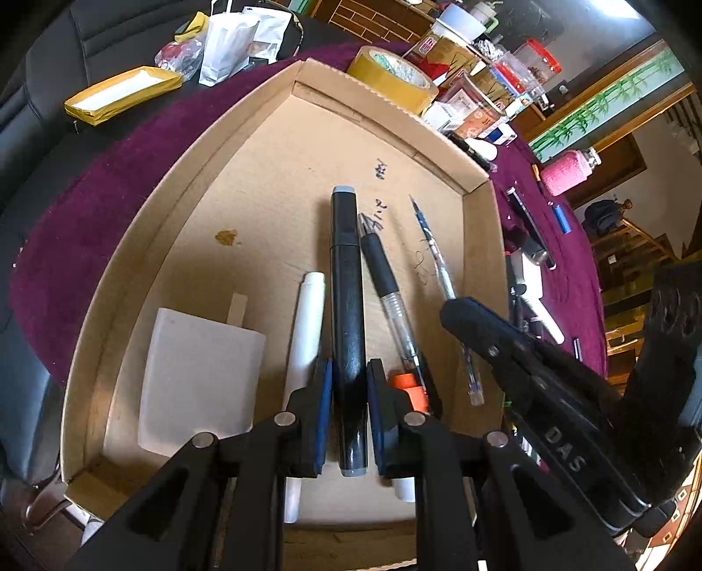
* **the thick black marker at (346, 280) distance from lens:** 4.9 inches
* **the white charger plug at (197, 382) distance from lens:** 3.3 inches
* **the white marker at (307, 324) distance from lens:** 4.9 inches
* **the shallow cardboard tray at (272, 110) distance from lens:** 6.5 inches
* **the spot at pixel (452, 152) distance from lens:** 8.1 inches
